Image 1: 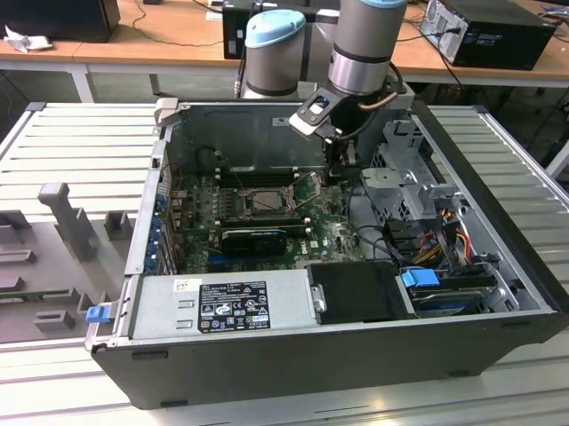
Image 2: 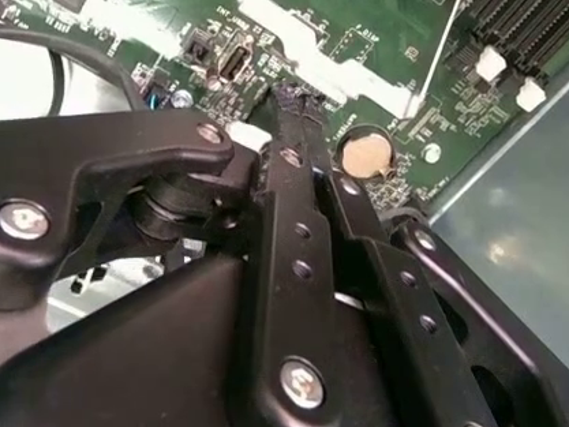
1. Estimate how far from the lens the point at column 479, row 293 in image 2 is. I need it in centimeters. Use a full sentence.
Looking through the camera, the point at column 479, row 293 in image 2 is about 11.4 cm away.
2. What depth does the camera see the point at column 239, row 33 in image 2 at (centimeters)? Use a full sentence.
Measured from the camera, the point at column 239, row 33 in image 2 is 18.6 cm away.
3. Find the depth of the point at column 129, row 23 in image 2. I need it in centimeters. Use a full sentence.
The distance between the lens and the point at column 129, row 23 in image 2 is 18.0 cm.
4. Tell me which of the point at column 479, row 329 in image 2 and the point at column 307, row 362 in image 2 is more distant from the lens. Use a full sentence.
Of the point at column 479, row 329 in image 2 and the point at column 307, row 362 in image 2, the more distant from the viewpoint is the point at column 479, row 329 in image 2.
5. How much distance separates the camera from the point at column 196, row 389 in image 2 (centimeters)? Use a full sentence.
The point at column 196, row 389 in image 2 is at a depth of 6.5 cm.
